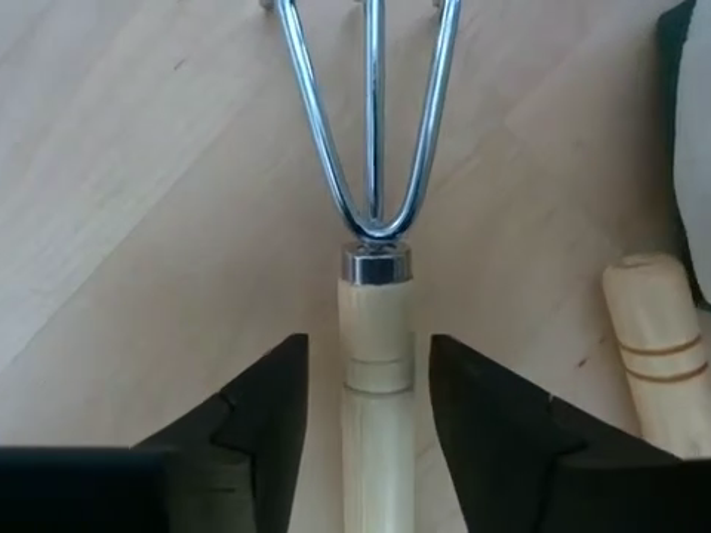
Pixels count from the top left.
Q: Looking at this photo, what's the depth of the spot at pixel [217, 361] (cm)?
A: 11.9
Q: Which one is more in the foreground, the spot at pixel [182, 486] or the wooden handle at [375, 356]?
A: spot at pixel [182, 486]
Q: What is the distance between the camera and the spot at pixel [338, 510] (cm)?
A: 12.7
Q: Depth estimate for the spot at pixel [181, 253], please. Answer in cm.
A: 11.4
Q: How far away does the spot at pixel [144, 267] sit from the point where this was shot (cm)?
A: 11.4
